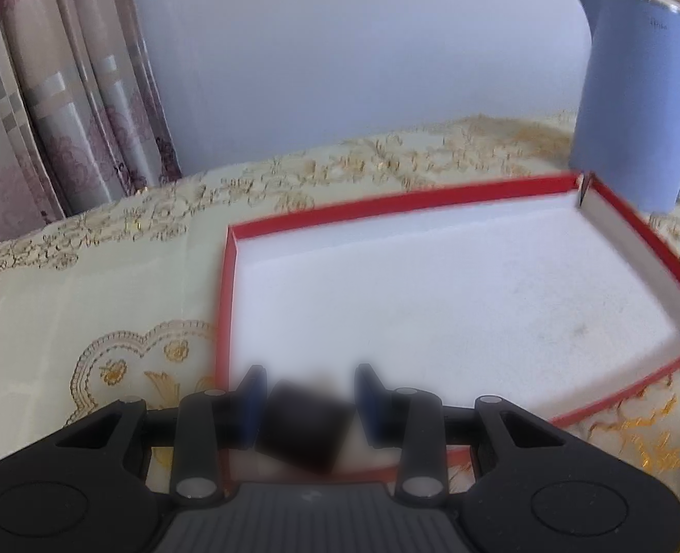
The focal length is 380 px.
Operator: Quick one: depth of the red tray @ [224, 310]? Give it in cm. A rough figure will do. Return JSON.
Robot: {"answer_cm": 21}
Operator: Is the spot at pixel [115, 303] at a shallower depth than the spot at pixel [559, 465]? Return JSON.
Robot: {"answer": false}
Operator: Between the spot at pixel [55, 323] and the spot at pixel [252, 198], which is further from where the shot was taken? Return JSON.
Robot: {"answer": "spot at pixel [252, 198]"}
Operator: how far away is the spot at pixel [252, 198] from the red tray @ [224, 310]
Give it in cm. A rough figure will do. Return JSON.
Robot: {"answer_cm": 18}
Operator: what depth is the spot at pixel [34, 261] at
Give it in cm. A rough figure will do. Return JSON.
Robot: {"answer_cm": 32}
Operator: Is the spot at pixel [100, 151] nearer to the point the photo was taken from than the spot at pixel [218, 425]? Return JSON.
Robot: {"answer": false}
